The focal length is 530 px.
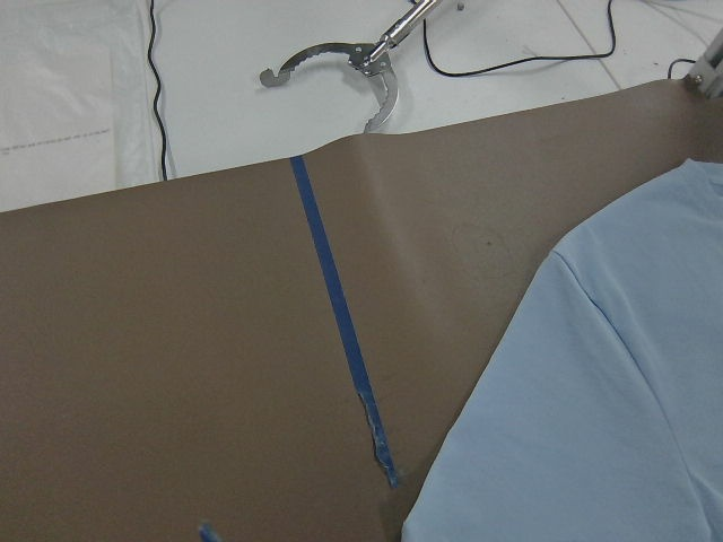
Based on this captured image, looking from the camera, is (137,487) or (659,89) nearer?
(137,487)

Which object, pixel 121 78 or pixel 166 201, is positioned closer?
pixel 166 201

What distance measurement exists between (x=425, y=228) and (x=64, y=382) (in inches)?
10.49

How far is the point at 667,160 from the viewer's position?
0.438 meters

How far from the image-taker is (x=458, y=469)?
0.319m

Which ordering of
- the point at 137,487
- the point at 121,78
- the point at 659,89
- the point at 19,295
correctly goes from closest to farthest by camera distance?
the point at 137,487
the point at 19,295
the point at 659,89
the point at 121,78

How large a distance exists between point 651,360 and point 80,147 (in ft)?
1.841

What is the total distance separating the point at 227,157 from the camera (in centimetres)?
55.4

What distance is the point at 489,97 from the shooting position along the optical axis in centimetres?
61.5

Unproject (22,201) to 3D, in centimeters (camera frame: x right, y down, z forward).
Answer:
(-33.5, -7.2, 51.5)

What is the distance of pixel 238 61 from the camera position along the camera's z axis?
2.032ft

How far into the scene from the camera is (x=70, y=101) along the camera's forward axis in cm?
57.7

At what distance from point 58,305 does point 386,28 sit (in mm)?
507

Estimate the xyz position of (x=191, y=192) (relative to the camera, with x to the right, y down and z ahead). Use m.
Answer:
(-0.131, -0.063, 0.405)

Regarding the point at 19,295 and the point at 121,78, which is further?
the point at 121,78

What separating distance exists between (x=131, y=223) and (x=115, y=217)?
13 mm

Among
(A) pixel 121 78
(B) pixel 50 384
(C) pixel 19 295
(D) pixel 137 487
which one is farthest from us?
(A) pixel 121 78

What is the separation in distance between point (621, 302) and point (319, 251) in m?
0.221

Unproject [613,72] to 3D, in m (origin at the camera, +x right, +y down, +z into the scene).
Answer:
(0.308, -0.247, 0.642)

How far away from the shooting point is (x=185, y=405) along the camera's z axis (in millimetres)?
331

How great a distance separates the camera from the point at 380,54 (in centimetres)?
59.9

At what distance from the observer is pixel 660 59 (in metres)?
0.647

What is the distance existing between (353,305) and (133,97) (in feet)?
1.299
